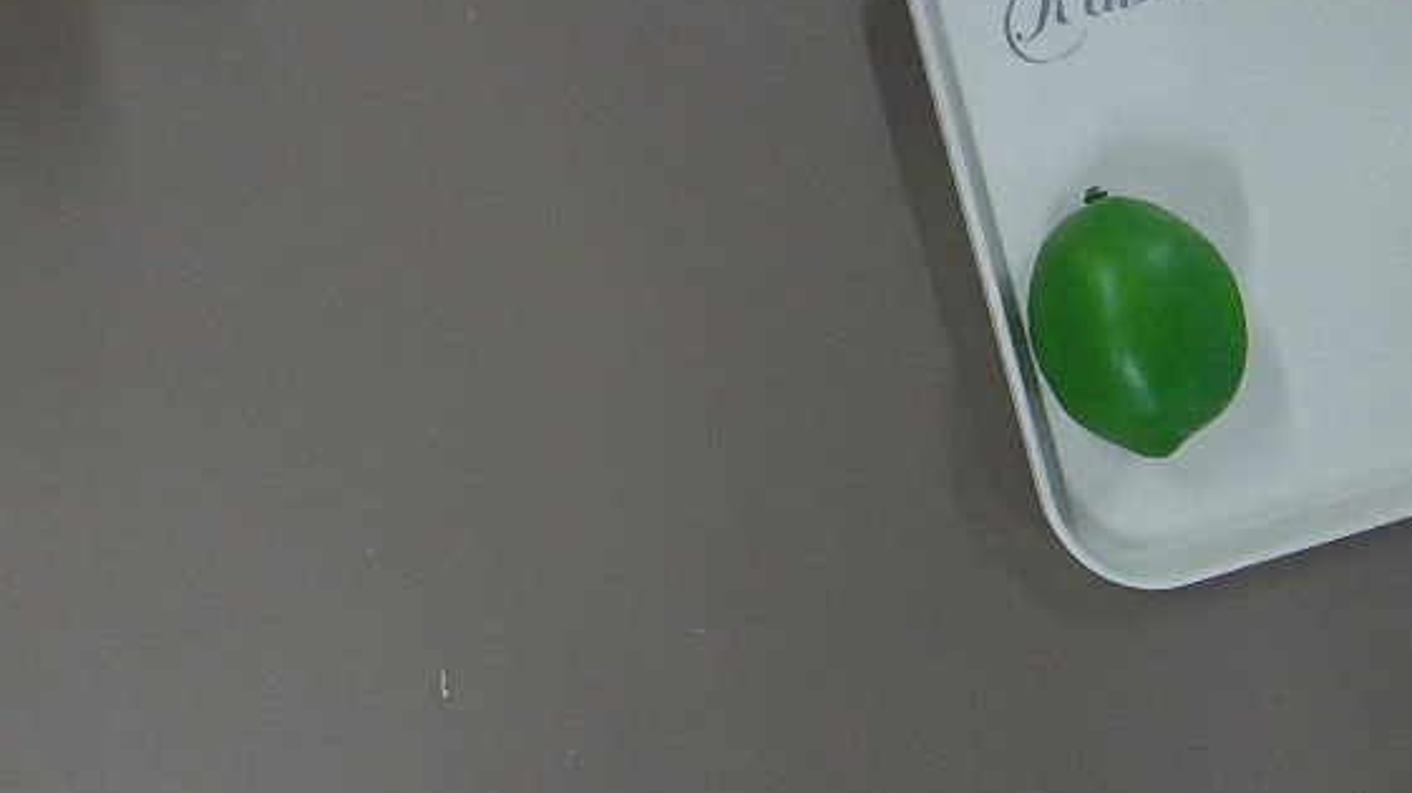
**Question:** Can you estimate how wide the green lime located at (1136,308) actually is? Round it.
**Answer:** Around 0.06 m.

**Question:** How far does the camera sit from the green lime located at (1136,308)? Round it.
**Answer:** Around 0.31 m.

